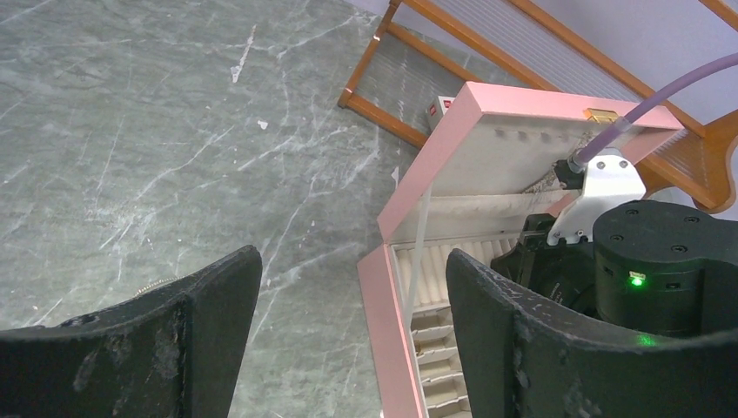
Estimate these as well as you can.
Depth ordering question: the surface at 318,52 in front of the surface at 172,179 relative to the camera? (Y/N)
N.

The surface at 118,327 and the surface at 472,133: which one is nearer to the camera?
surface at 118,327

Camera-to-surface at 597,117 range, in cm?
27.7

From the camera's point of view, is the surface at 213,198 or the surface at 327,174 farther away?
surface at 327,174

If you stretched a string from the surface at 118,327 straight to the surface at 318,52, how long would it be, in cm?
51.8

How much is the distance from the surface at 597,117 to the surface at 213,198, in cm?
35.8

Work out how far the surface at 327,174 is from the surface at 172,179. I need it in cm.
16.9

